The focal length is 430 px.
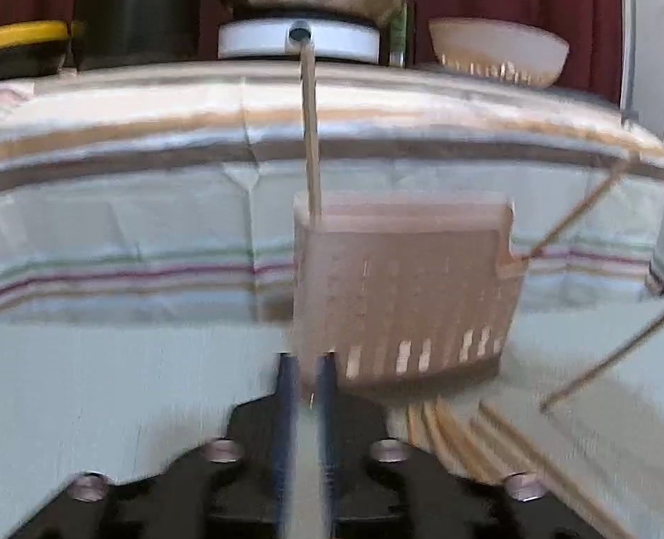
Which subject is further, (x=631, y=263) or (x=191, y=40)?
(x=191, y=40)

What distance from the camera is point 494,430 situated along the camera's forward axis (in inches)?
11.84

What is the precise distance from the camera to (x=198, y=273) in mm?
494

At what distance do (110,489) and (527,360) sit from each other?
40.0 cm

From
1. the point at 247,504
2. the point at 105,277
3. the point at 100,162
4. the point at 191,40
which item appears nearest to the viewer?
the point at 247,504

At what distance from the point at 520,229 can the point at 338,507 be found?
53.2cm

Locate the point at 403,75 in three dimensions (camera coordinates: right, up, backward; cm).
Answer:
(9.6, 25.3, -52.3)

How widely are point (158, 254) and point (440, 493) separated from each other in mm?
470

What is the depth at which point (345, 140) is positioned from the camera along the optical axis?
1.491ft

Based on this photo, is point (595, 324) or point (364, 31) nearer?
point (595, 324)

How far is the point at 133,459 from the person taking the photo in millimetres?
250

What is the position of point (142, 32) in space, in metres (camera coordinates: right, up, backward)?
(-0.276, 0.351, -0.527)

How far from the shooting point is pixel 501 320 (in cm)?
33.9

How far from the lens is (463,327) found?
325mm

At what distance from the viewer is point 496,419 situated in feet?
1.021

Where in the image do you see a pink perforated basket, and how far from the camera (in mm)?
(405, 291), 295 mm

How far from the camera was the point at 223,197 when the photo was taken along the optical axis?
46.0 centimetres

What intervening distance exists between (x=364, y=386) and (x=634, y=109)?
3.688 ft
